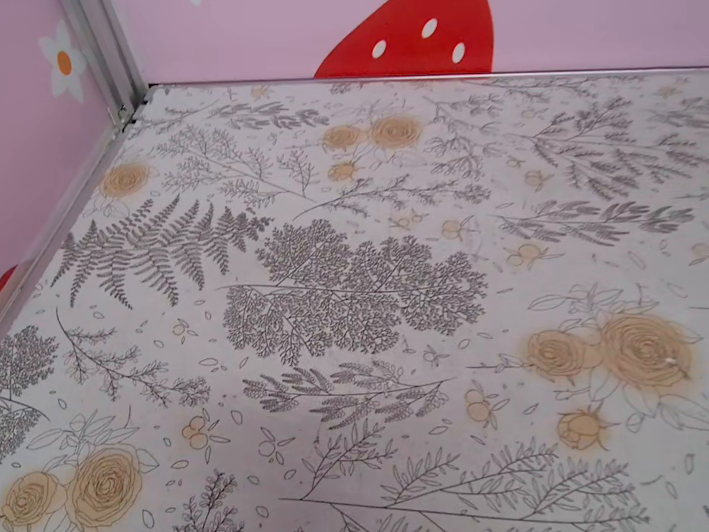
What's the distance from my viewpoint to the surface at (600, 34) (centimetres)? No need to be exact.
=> 43 centimetres
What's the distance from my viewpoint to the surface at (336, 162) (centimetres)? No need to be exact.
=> 38 centimetres
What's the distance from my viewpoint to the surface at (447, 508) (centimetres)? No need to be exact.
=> 22 centimetres
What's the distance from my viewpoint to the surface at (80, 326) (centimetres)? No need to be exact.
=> 30 centimetres
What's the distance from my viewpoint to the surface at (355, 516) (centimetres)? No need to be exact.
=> 22 centimetres
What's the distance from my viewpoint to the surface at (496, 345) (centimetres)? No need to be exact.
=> 27 centimetres
